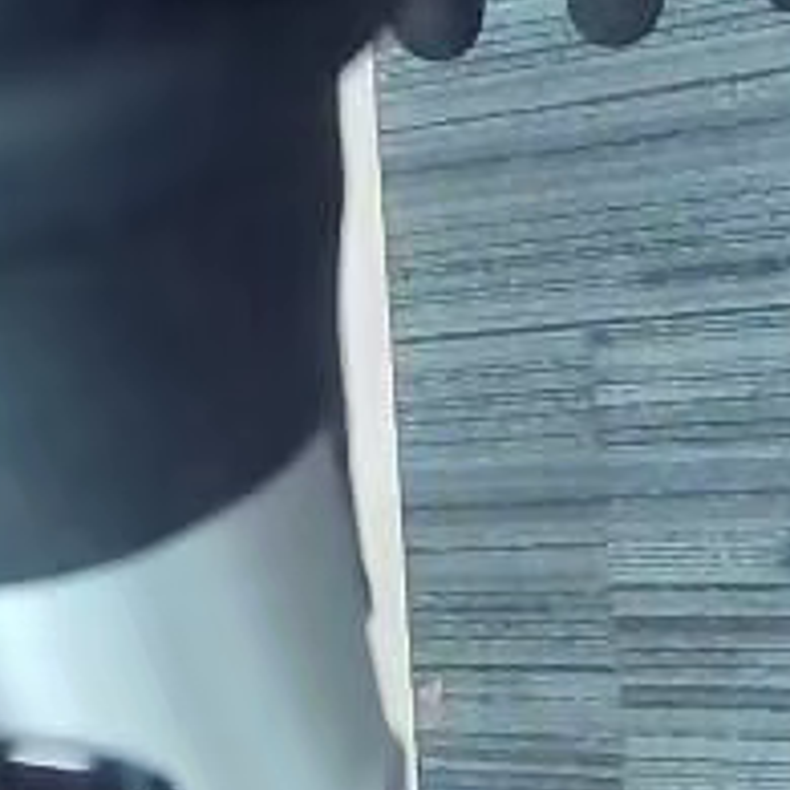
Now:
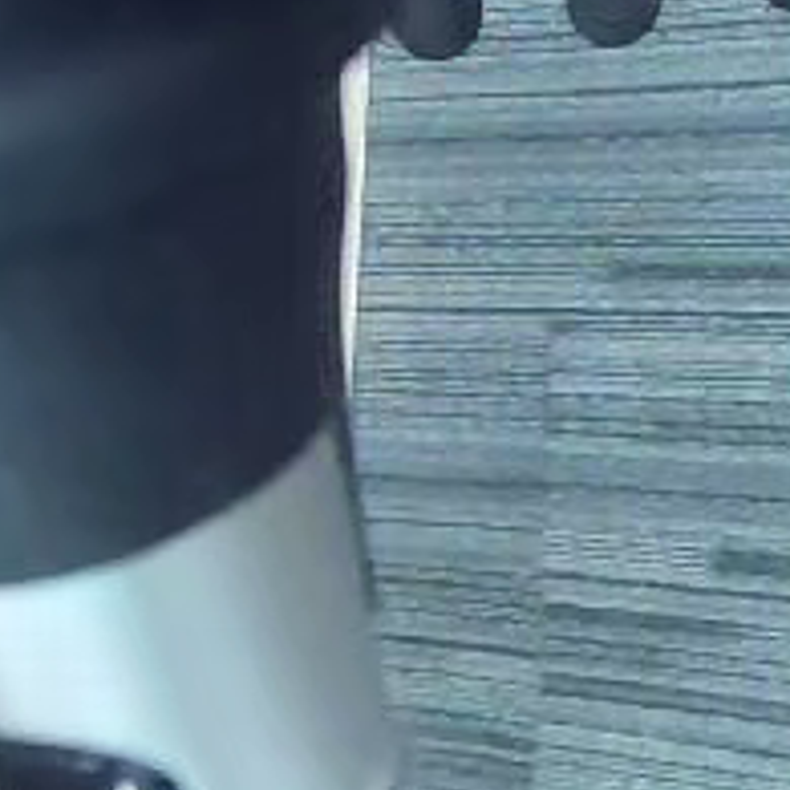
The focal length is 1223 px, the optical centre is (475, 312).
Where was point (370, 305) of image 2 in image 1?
[406, 337]
